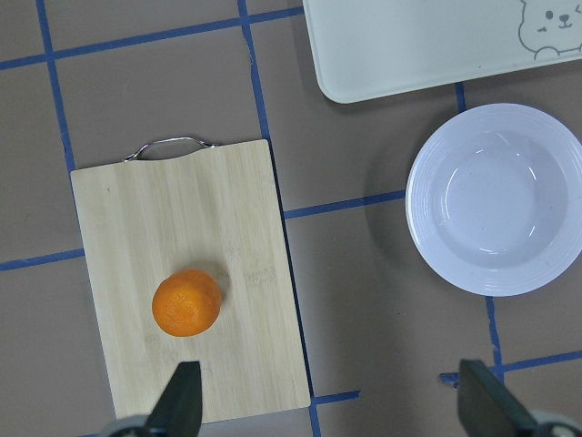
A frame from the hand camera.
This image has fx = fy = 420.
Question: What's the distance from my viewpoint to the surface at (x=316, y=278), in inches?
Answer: about 20.7 in

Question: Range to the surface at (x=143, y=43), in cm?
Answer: about 50.8 cm

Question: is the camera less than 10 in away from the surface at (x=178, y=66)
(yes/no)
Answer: no

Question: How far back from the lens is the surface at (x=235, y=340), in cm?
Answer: about 52.5 cm

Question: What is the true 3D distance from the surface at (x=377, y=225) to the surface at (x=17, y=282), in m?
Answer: about 0.457 m

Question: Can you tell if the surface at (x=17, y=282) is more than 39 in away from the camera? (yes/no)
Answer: no

